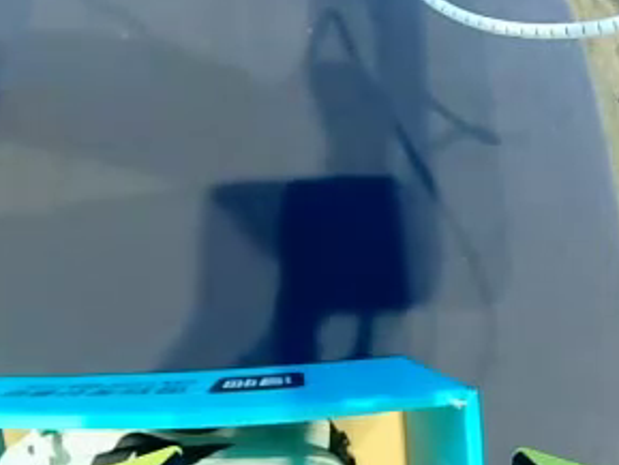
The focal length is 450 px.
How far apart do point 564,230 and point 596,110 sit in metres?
0.143

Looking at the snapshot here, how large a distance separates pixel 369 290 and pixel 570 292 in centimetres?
18.5

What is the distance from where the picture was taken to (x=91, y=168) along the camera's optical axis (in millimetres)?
355

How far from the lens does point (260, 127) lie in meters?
0.364

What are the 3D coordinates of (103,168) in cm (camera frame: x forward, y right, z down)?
(35.5, -17.5, -5.8)

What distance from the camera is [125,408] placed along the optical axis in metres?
0.207

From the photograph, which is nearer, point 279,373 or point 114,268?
point 279,373

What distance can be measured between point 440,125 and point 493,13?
152 millimetres

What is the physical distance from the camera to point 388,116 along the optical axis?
1.215ft

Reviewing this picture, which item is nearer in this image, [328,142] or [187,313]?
[187,313]

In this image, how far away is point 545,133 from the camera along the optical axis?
0.375 metres

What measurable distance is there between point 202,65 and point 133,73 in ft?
0.209

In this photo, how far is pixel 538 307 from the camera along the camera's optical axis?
1.143ft

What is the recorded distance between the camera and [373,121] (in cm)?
36.9

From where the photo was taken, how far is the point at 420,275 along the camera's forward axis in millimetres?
349

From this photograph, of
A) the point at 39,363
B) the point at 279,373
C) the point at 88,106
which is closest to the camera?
the point at 279,373

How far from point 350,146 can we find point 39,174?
0.901ft

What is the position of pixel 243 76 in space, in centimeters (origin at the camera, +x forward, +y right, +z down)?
(37.2, -5.8, -13.5)

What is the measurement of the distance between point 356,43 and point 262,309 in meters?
0.244

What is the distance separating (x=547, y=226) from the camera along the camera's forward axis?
0.361 m

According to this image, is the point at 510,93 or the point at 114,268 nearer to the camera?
the point at 114,268

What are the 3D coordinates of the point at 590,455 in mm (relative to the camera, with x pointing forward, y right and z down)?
(327, 262, 204)

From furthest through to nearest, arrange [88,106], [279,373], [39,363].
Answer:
[88,106] → [39,363] → [279,373]
